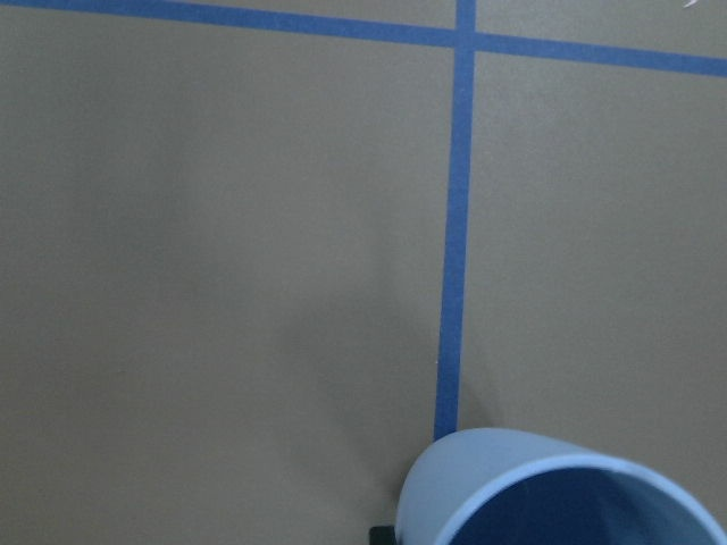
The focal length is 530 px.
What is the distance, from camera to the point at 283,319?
0.23 meters

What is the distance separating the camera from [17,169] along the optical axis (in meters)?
0.24

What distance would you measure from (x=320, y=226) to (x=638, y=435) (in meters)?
0.17

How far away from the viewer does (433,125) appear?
251 millimetres

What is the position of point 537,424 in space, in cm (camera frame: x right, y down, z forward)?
(7.7, 6.6, 23.3)

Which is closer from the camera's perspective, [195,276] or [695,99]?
[195,276]

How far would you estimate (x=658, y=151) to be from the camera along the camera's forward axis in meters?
0.26

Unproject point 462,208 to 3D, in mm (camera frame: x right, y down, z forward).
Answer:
(46, -31, 245)

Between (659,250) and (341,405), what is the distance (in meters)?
0.17

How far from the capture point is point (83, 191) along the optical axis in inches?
9.31

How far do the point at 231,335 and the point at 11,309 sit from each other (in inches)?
3.72

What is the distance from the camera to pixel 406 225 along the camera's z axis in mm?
243

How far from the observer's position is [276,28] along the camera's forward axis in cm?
25.3

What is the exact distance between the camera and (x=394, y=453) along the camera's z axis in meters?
0.23

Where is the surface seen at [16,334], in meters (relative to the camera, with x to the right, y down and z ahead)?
(-0.149, 0.025, 0.226)

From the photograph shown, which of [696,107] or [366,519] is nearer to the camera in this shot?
[366,519]

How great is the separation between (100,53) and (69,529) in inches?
8.28

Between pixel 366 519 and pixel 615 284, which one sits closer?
pixel 366 519

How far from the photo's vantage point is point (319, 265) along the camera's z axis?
0.24 meters

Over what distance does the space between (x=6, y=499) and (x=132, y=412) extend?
6.0cm

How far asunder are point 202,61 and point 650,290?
23.5cm
